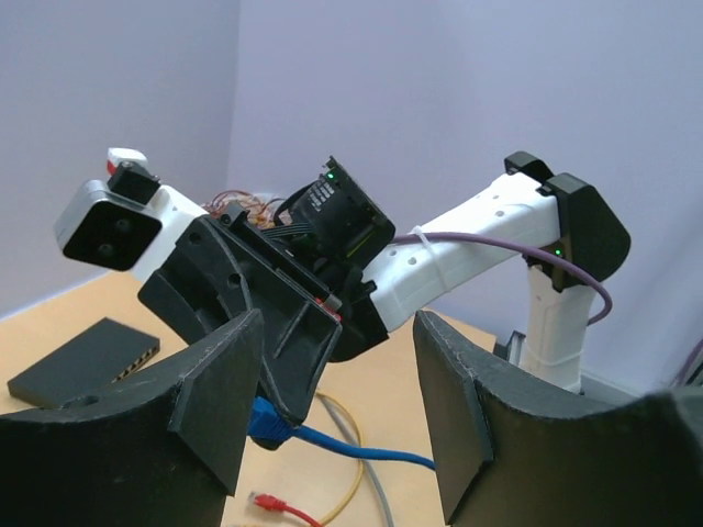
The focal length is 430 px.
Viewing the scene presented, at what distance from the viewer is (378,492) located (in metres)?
0.535

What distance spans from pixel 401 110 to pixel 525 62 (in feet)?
0.747

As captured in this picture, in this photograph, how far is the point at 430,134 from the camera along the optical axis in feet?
2.671

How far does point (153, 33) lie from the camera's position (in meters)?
0.701

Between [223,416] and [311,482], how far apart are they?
48.2cm

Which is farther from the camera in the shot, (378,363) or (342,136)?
(342,136)

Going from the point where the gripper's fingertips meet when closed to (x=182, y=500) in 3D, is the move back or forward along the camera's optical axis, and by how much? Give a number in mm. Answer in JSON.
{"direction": "back", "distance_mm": 69}

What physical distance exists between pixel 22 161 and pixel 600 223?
0.727 metres

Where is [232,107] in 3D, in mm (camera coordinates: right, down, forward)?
(-272, -362, 951)

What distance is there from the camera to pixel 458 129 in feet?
2.591

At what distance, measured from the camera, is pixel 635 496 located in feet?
0.124

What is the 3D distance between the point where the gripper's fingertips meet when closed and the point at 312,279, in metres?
0.114

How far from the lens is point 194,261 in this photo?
0.761 ft

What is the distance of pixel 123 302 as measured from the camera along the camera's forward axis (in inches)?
29.15

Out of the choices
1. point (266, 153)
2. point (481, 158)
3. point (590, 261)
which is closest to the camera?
point (590, 261)

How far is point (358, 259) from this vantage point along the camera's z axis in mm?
342

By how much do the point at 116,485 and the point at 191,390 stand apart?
24 mm

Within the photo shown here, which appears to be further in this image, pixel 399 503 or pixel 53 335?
pixel 53 335

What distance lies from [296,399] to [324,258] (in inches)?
5.88

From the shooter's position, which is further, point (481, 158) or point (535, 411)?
point (481, 158)

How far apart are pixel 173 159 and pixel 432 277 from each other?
686 millimetres

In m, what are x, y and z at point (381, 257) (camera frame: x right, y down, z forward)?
(0.023, -0.011, 0.374)

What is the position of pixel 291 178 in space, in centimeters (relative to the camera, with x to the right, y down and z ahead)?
(-14.3, -20.7, 97.3)

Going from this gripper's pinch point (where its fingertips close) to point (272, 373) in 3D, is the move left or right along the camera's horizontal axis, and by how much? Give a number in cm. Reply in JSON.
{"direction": "left", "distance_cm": 3.0}

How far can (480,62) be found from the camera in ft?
2.403

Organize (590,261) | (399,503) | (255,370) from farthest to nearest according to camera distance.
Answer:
(399,503) > (590,261) > (255,370)

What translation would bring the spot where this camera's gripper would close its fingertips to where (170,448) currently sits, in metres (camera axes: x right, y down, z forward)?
(-0.027, 0.015, -0.074)
